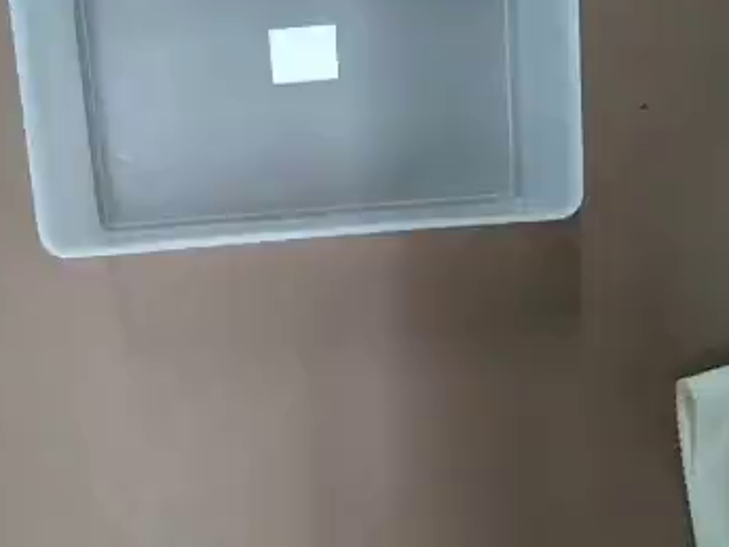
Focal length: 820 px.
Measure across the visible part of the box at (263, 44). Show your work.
Physical span ≈ 32.7 cm
Endpoints: (15, 50), (577, 38)
Span in pixels = √((577 − 15)² + (50 − 38)²) = 562 px
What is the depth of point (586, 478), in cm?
61.5
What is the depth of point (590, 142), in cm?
57.5
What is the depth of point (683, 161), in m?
0.578
